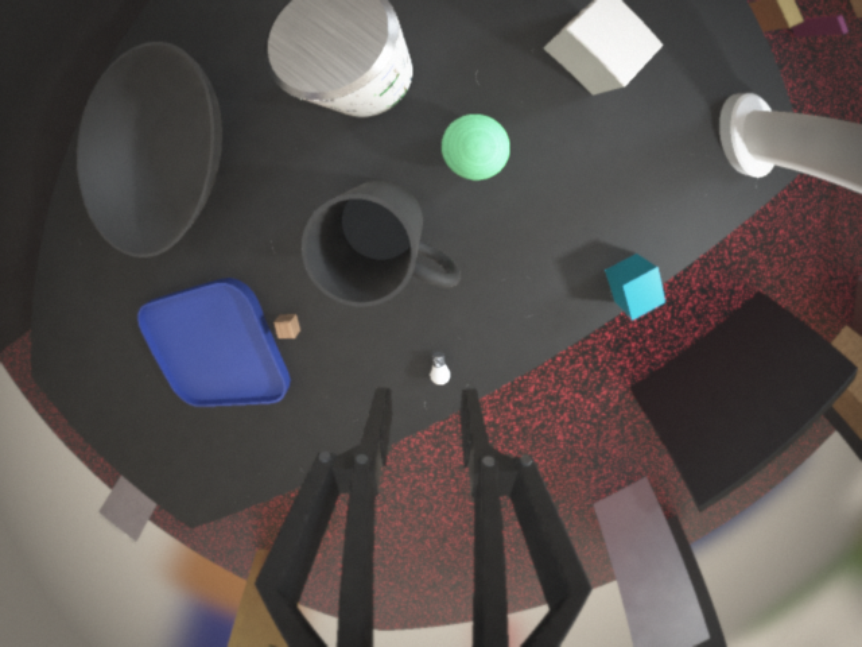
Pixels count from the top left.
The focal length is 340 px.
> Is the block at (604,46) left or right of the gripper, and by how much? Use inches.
right by 4.7 in
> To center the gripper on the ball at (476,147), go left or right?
right
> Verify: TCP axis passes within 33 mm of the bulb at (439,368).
nope
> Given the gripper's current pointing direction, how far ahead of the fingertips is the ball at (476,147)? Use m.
0.107 m
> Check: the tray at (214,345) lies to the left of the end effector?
yep
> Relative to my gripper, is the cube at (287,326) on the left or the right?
left
